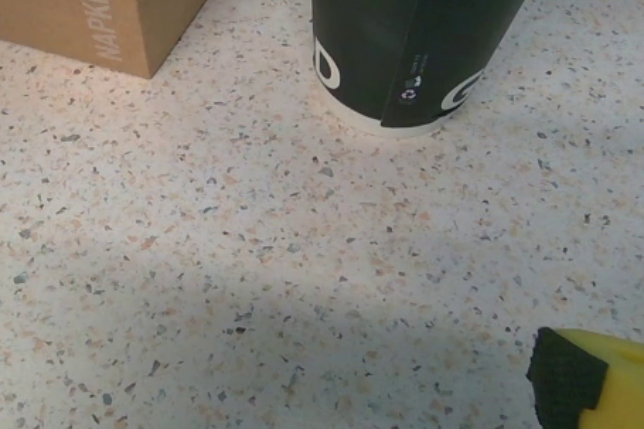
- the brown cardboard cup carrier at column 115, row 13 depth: 8.5 inches
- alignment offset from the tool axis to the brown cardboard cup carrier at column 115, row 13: 2.2 inches left, 1.0 inches up
